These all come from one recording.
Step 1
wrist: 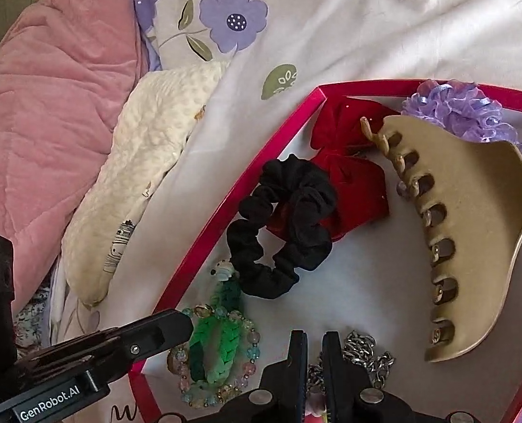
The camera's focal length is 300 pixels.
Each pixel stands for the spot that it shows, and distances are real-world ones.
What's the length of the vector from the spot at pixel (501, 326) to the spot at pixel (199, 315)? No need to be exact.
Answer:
17 cm
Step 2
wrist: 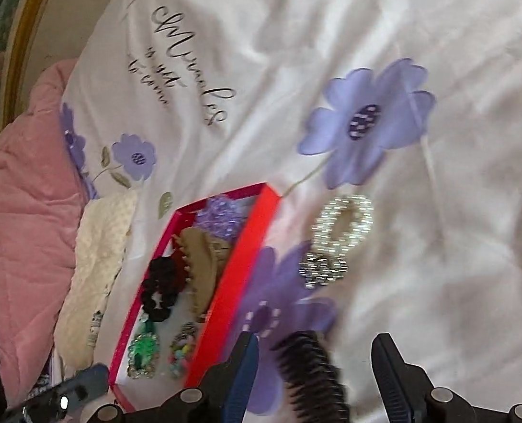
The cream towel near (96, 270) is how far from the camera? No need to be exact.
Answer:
60 cm
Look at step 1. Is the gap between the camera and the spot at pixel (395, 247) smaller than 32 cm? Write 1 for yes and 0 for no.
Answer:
1
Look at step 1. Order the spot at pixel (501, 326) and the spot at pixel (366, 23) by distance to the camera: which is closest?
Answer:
the spot at pixel (501, 326)
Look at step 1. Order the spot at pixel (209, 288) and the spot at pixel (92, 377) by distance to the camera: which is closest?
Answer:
the spot at pixel (92, 377)
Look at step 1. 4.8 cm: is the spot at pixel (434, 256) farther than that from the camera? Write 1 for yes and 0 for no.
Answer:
1
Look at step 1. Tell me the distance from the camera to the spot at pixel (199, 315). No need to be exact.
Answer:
18 cm
